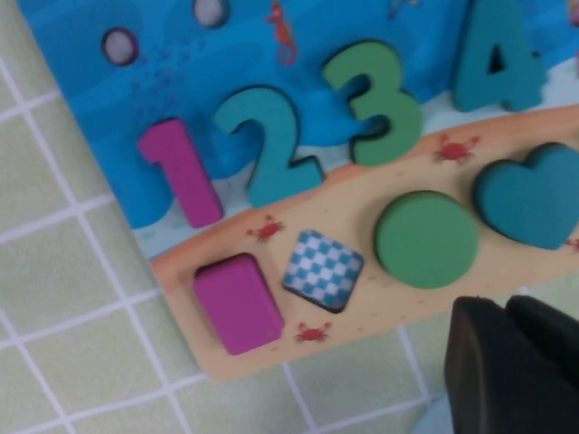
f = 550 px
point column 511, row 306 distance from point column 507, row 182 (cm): 8.4
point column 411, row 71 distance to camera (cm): 18.1
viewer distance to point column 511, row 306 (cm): 11.0
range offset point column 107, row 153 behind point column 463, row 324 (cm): 8.4
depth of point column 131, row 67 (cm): 18.4
